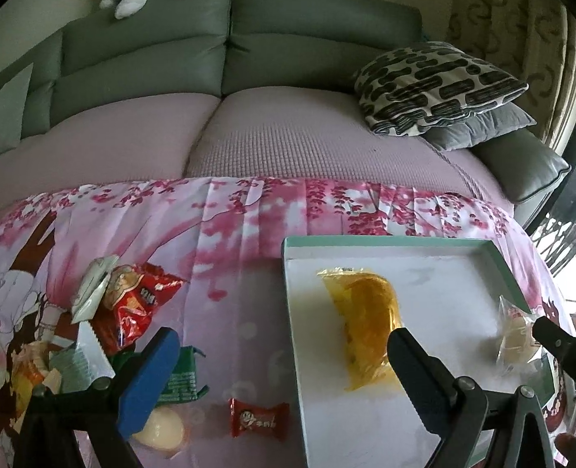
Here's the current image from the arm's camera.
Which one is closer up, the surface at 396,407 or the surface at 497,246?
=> The surface at 396,407.
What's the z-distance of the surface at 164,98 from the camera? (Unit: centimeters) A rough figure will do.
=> 65 cm.
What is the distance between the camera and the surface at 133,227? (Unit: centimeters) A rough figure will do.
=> 26 cm.
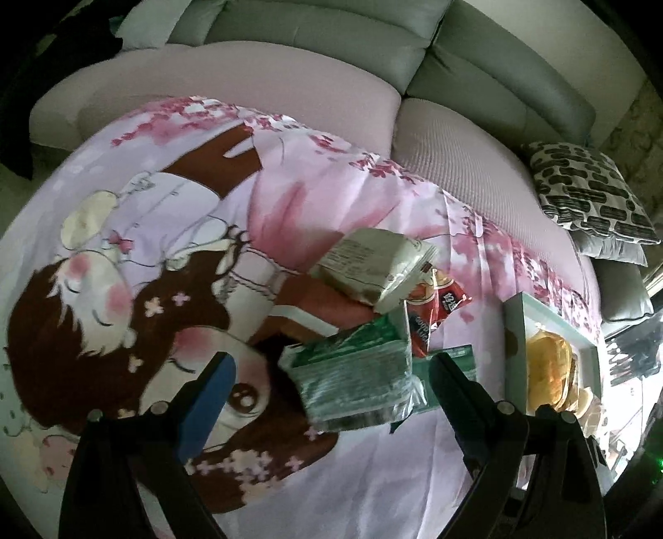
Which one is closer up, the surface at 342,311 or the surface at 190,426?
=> The surface at 190,426.
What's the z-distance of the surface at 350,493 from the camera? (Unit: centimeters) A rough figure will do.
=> 12 cm.
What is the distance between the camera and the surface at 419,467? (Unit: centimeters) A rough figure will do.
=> 14 cm.
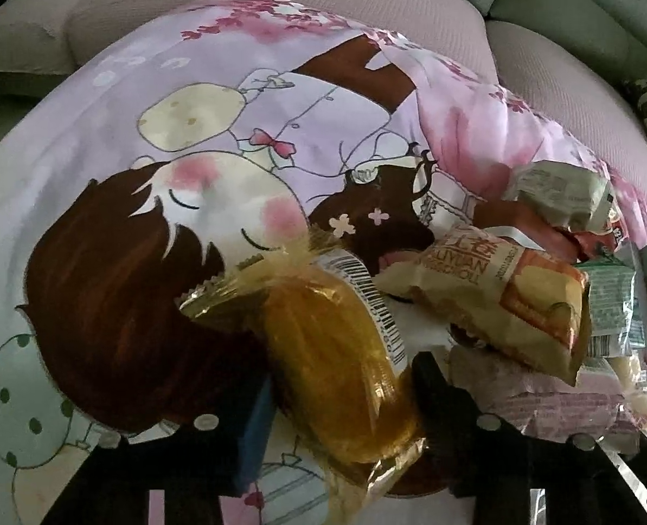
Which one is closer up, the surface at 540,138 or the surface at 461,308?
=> The surface at 461,308.
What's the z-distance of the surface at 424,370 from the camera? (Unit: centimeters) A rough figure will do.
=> 10 cm.
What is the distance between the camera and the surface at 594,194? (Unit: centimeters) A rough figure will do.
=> 16 cm.
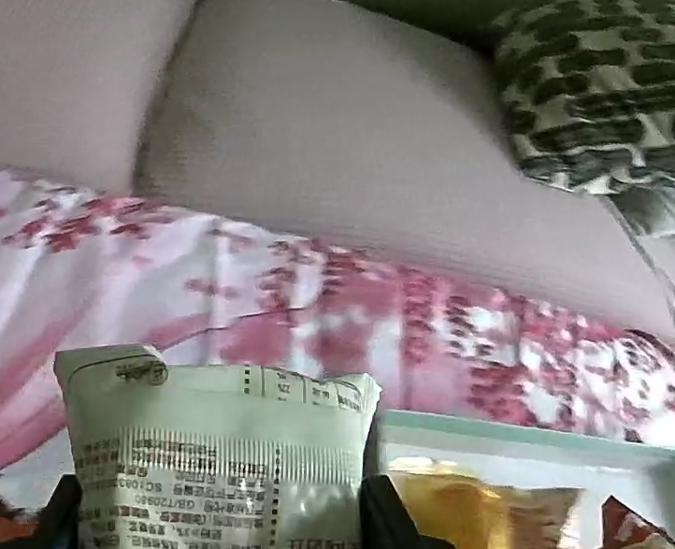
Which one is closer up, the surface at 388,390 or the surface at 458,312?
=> The surface at 388,390.
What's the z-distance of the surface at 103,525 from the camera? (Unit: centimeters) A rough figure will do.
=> 9 cm.
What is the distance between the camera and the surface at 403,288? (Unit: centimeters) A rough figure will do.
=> 40 cm.
